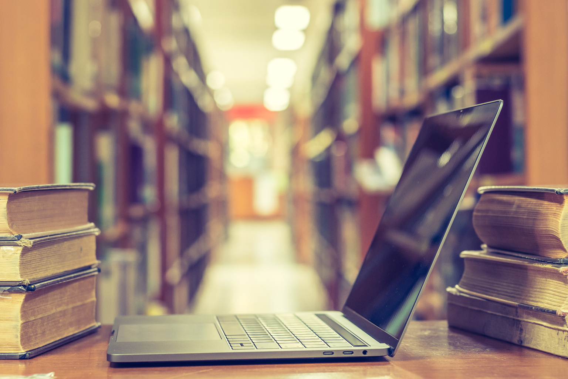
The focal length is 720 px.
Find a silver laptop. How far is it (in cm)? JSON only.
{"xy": [371, 287], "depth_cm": 60.7}
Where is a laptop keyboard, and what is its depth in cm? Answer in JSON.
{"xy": [279, 332], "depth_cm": 57.7}
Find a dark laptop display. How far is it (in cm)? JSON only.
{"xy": [419, 217], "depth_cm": 57.9}
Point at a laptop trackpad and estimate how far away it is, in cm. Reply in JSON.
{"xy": [166, 332], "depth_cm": 58.2}
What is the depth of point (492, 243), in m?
0.61
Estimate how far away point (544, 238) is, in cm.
55.2
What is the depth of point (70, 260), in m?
0.60
